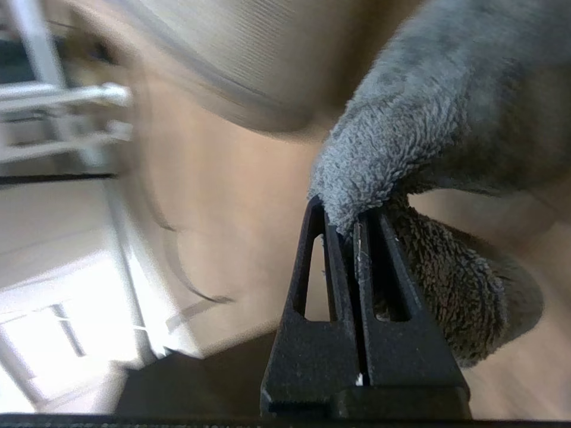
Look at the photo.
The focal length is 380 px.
**Which is nearer in depth, pixel column 242, row 146 or pixel column 278, row 161?**
pixel column 278, row 161

**What distance is pixel column 200, row 25 from the camera at in millimetres? No need to be exact. Number only.**
218

**How far apart are pixel column 278, row 161 and pixel column 242, row 146 in real space, point to point in millimetres? No need to be exact. Number only.**
85

**What's the length of the vector from pixel column 405, row 137 to pixel column 445, row 304 in millimetres? No need to be exact. Number only.**
52

**Estimate the camera's range to pixel column 405, row 137. Measure in millimetres. No need to be exact. Number only.**
103

**the camera and pixel column 257, row 161 more than 700 mm apart?**
No

**How far away does pixel column 445, row 304 sit from the point where this was shot in millimetres? No need to be exact. Number only.**
112

